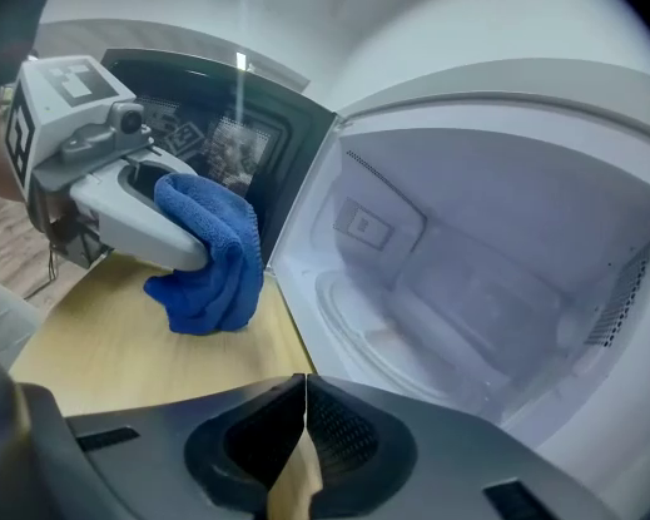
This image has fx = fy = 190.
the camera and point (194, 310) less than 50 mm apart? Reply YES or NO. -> NO.
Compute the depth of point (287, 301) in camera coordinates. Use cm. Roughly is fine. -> 23 cm.
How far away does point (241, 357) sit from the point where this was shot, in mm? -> 142 mm.
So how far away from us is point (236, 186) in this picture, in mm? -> 233 mm.
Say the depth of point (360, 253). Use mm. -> 363 mm.
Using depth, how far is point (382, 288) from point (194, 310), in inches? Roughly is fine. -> 13 in.
